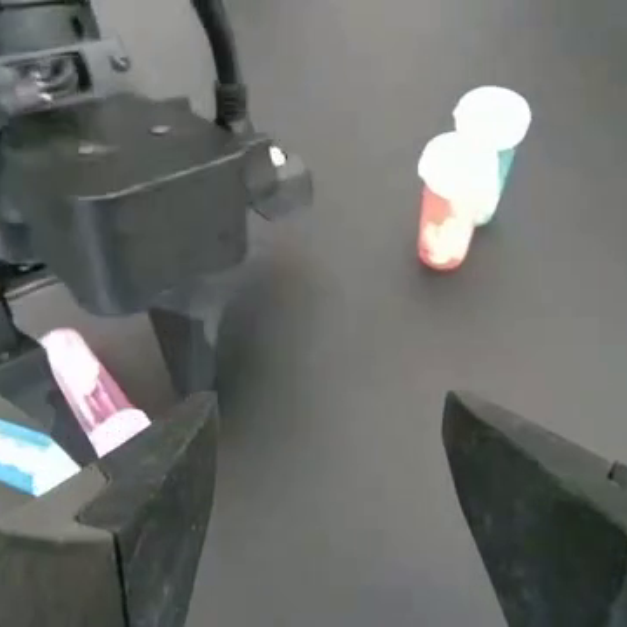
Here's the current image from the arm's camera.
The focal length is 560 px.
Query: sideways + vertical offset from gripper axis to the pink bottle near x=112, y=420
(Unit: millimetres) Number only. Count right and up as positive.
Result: (-76, -61)
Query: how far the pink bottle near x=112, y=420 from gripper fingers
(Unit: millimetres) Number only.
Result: 138
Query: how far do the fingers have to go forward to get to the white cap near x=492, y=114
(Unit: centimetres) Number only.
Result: 13.3
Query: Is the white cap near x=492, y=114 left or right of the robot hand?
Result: right
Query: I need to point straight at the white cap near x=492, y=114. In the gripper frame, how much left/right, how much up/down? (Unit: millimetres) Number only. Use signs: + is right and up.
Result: (72, 53)
